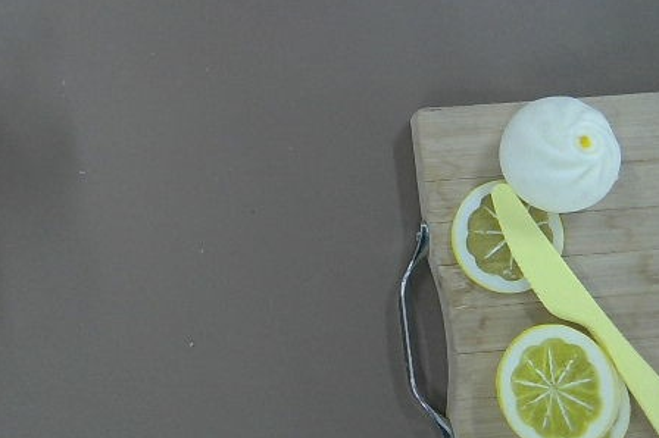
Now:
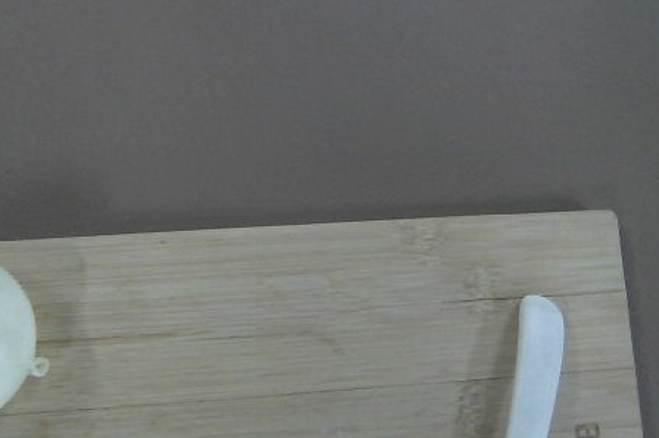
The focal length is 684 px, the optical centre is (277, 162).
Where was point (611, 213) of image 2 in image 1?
out of view
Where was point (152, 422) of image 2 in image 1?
out of view
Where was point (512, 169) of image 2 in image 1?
out of view
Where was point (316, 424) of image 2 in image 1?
out of view
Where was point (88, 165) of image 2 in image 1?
[594, 52]
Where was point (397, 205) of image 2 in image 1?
out of view
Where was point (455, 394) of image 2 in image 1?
out of view
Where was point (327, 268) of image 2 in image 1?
out of view
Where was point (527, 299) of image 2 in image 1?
out of view
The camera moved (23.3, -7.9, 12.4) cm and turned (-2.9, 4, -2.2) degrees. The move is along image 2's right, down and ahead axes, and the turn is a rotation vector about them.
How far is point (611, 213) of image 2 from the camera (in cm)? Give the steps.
In image 1: out of view, so can't triangulate
Estimated depth ~ 28.5 cm
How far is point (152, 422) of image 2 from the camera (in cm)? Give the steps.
In image 1: out of view, so can't triangulate
Estimated depth ~ 25.2 cm
